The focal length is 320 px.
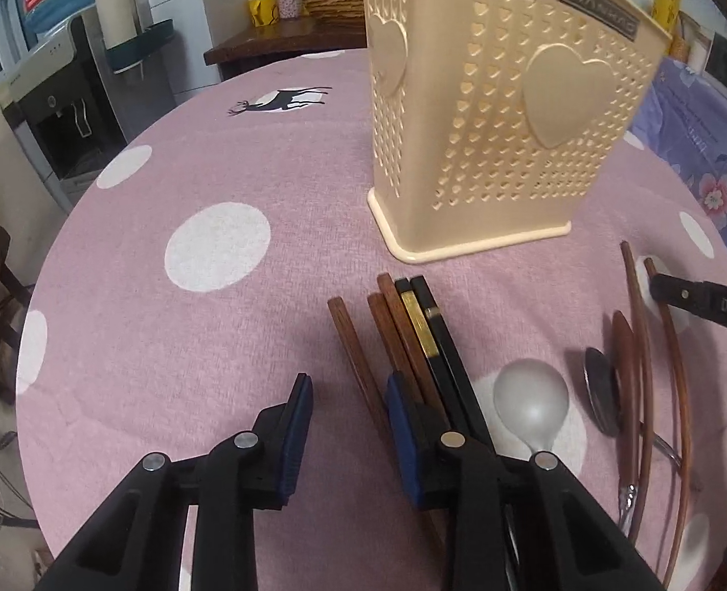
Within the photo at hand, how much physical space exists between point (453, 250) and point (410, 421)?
0.334ft

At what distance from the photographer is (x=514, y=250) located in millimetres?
168

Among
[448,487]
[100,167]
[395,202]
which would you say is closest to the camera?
[448,487]

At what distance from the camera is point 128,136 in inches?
20.24

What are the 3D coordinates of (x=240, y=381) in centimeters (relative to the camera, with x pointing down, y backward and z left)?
(3.8, -12.8, 5.4)

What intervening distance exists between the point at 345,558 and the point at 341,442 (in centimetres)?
5.0

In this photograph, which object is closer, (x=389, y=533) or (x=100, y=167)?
(x=389, y=533)

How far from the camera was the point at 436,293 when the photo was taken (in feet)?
0.497

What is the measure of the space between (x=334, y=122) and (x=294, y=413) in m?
0.241

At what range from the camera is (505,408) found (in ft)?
0.394

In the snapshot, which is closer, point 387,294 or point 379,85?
point 379,85

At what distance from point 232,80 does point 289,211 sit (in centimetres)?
31.3

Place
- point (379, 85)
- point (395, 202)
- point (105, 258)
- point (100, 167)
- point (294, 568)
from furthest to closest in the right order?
point (100, 167)
point (105, 258)
point (395, 202)
point (379, 85)
point (294, 568)

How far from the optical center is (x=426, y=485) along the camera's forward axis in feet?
0.204

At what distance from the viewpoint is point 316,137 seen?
0.229 meters

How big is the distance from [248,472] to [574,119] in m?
0.170

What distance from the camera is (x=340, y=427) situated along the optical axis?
118 mm

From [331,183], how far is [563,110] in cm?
14.5

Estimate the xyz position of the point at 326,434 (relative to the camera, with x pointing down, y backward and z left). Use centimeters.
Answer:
(5.6, -11.7, 1.4)

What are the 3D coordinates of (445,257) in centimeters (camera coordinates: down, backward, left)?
(-2.0, -16.1, -4.3)

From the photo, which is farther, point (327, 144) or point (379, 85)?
point (327, 144)

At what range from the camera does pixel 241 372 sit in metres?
0.130

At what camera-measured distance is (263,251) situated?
0.165 metres
